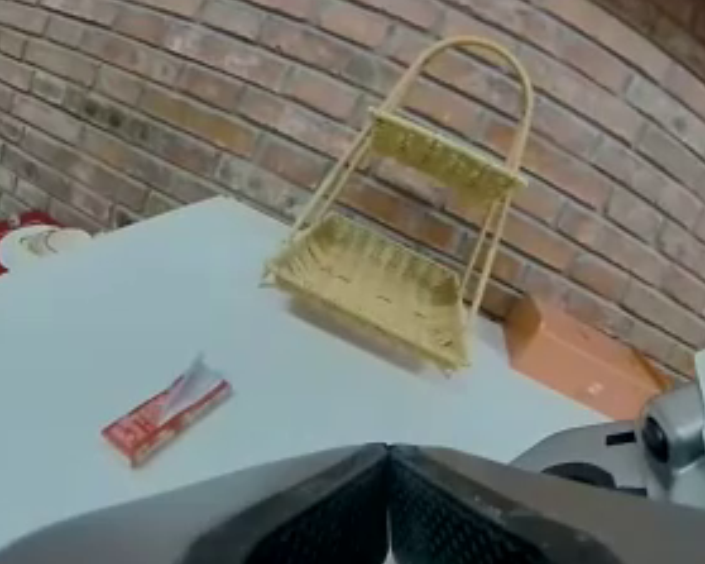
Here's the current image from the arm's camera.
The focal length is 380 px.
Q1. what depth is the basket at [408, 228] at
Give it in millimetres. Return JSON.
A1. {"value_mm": 601}

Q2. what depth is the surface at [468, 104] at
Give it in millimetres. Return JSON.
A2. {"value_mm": 521}

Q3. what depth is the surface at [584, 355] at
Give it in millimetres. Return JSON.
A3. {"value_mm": 463}

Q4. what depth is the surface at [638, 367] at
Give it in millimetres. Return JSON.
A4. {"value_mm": 509}

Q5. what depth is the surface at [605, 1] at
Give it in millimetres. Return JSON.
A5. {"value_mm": 425}

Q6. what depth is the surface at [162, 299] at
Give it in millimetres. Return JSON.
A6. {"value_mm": 327}

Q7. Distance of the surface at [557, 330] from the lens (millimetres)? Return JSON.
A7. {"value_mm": 496}

